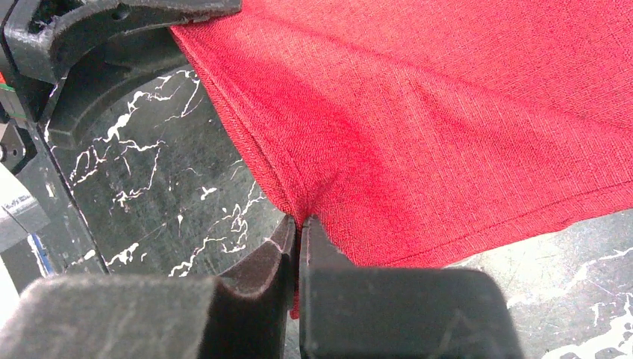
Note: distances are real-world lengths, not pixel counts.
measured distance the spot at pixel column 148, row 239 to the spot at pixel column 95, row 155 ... 9cm
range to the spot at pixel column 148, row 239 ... 27cm
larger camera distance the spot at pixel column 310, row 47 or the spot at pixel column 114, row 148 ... the spot at pixel column 114, row 148
